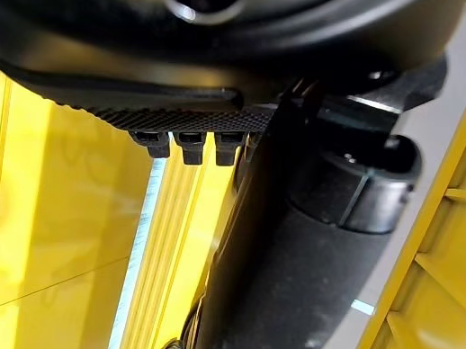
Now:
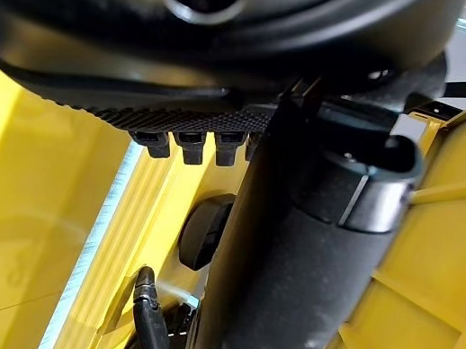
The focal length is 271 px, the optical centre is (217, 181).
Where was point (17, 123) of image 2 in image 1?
hidden
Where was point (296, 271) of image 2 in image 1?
on the gripper
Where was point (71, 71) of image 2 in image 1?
on the gripper
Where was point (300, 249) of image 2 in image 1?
on the gripper
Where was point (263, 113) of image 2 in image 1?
on the gripper
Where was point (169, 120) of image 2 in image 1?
on the gripper
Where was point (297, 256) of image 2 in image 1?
on the gripper
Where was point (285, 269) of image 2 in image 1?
on the gripper
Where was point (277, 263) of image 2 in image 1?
on the gripper
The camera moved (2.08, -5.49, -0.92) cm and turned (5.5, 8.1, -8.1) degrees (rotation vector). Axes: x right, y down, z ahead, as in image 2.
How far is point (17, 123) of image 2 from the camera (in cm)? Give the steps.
Match in image 1: hidden, so can't triangulate
Depth ≈ 54.7 cm
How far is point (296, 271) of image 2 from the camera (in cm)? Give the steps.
Match in image 1: it moves with the camera, so can't triangulate
Depth ≈ 7.5 cm
